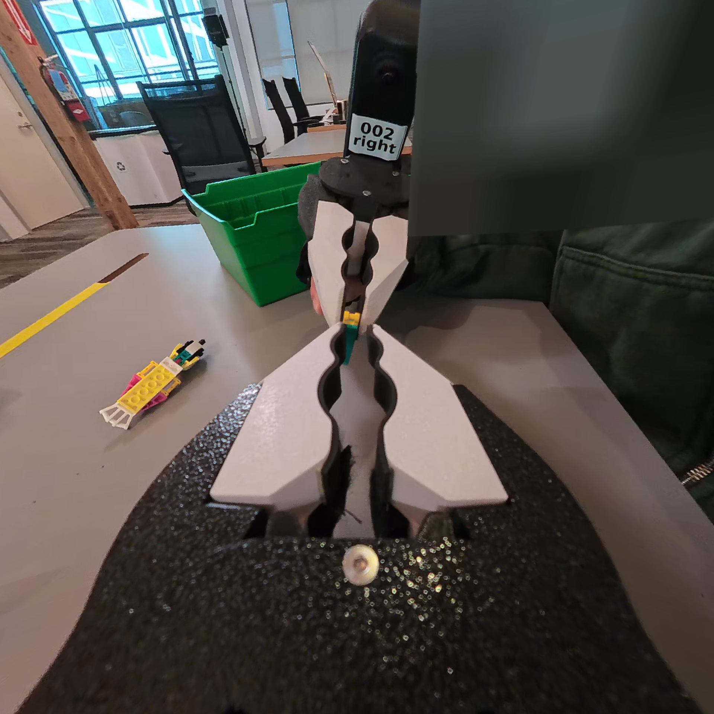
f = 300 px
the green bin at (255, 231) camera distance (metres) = 0.30
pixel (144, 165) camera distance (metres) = 3.46
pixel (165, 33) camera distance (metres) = 4.02
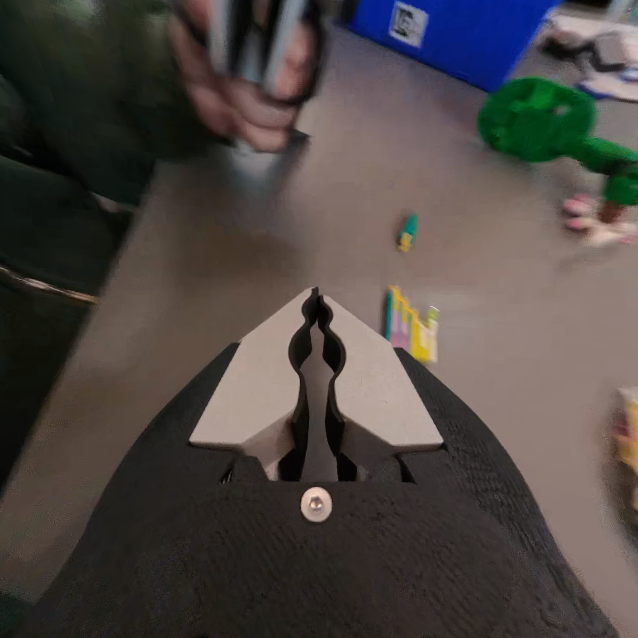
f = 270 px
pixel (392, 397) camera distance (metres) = 0.08
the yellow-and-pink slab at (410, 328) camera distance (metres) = 0.19
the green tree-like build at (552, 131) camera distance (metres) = 0.25
